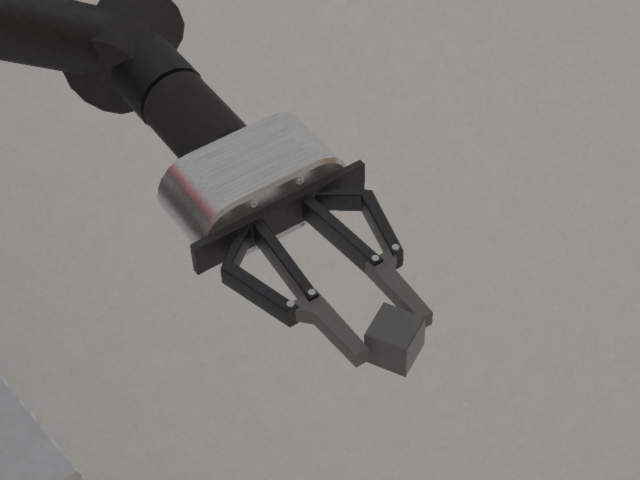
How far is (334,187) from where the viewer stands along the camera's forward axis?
2.554 feet

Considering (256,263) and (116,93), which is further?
(256,263)

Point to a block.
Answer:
(395,339)

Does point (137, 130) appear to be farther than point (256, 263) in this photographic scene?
Yes

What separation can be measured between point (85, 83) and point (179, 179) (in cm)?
15.5

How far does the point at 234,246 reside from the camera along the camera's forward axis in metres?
0.74

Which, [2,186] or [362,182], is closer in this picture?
[362,182]

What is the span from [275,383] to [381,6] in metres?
0.88

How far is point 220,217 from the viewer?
2.430 feet

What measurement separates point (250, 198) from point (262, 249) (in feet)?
0.11

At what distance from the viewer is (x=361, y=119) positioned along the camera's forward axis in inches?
81.70

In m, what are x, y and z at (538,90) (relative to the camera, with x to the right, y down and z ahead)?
(0.378, -0.258, 2.114)

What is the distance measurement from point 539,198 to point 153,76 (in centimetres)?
120.2

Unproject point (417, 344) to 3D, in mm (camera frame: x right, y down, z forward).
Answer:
(56, 60, 699)

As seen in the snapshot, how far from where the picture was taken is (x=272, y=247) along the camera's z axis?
740mm

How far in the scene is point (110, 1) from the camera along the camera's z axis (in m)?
0.87

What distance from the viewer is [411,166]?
1.99 meters

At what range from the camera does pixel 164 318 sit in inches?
70.54
